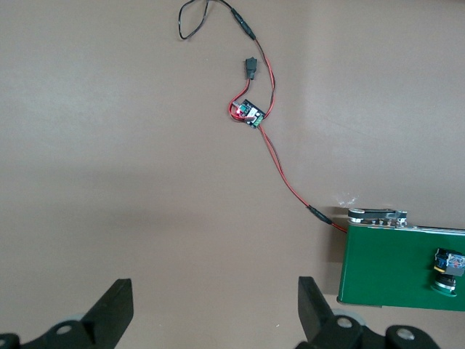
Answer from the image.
Prompt: What vertical offset, in the gripper frame, lies between the small circuit board at 248,110 and the gripper's approach axis?
A: down: 15.6 centimetres
B: up: 15.6 centimetres
Response: B

Prompt: Quick check: fingertips to the small circuit board at 248,110, along the approach axis, how far?
A: 38.5 centimetres
B: 82.4 centimetres
Response: A

Prompt: Relative to the gripper, how far over to the left or right is the small circuit board at 248,110?
A: left: 3.5 centimetres
B: right: 3.5 centimetres
Response: B

